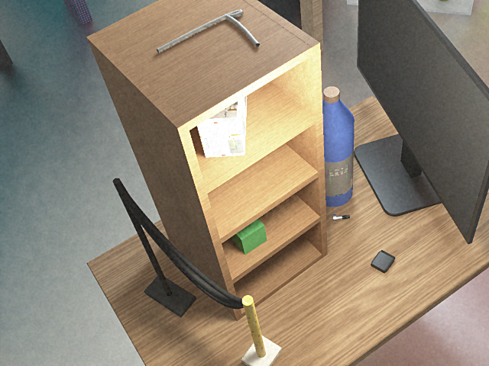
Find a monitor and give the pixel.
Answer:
[423, 116]

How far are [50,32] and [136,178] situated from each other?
3.916 feet

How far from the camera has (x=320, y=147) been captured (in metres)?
1.00

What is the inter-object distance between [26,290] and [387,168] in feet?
4.58

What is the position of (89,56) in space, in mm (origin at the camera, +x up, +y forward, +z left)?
(625, 2933, 763)

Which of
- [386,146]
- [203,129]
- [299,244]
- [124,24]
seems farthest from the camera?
[386,146]

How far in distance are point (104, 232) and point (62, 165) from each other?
431 mm

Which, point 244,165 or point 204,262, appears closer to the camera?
point 244,165

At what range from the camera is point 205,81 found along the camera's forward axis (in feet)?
2.68

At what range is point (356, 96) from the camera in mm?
2524

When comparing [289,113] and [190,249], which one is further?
[190,249]

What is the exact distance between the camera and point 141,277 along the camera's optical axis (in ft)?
4.25

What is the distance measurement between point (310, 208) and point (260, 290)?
8.04 inches

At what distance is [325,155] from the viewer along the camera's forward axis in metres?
1.21

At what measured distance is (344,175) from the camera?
49.85 inches

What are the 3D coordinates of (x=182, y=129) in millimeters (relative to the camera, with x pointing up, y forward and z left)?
(70, 772, 81)

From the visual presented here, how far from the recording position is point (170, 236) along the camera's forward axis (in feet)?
4.33

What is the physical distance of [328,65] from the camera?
2.67m
